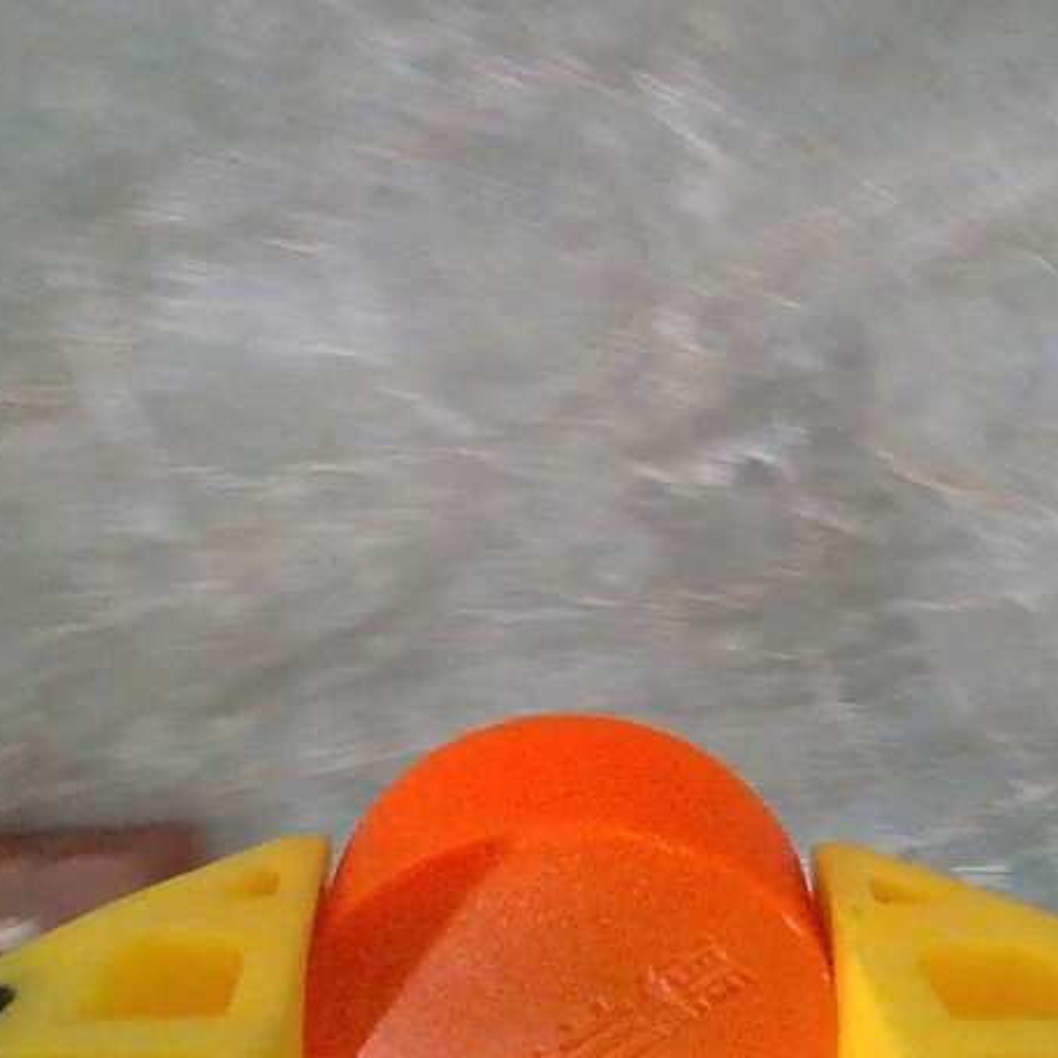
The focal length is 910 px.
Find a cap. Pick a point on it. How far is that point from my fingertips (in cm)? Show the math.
Where the fingertips would meet: at (590, 890), depth: about 9.3 cm
Cap: at (569, 922), depth: about 7.0 cm
Ahead = object depth - fingertip depth = 7.0 - 9.3 = -2.3 cm
Right of the fingertips: about -0.2 cm
Down from the fingertips: about -0.6 cm
Distance = sqrt(ahead^2 + right^2 + down^2) = sqrt((-2.3)^2 + (-0.2)^2 + (-0.6)^2) = 2.4 cm
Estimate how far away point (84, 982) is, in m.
0.064
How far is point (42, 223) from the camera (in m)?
0.211
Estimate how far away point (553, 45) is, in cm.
18.0
